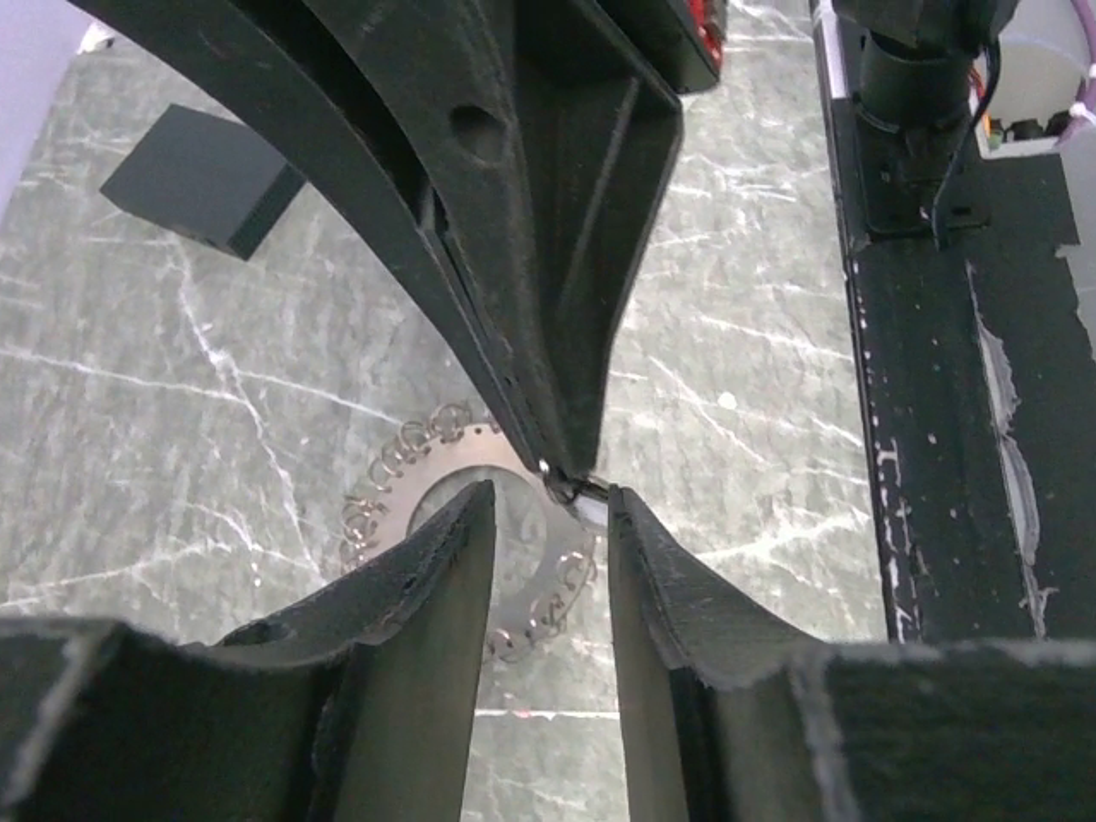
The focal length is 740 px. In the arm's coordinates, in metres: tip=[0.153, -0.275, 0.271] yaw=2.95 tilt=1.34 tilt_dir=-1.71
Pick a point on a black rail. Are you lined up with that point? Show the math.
Black rail: at (951, 427)
Where the gripper would land if it went straight down: (684, 665)
Error right in the picture: about 0.149 m
Error up in the picture: about 0.116 m
Picture right, in the arm's axes = (cos(yaw), sin(yaw)) = (cos(2.95), sin(2.95)) = (-0.982, 0.190)
Picture up, in the arm's axes = (-sin(yaw), cos(yaw)) = (-0.190, -0.982)
Move = error right * picture right + error up * picture up = 0.149 * (-0.982, 0.190) + 0.116 * (-0.190, -0.982) = (-0.168, -0.086) m
Goal = tip + move = (0.153, -0.275) + (-0.168, -0.086) = (-0.015, -0.361) m
Distance to move = sqrt((-0.168)^2 + (-0.086)^2) = 0.189 m
Lined up (within 0.02 m)? 0.189 >= 0.02, so no
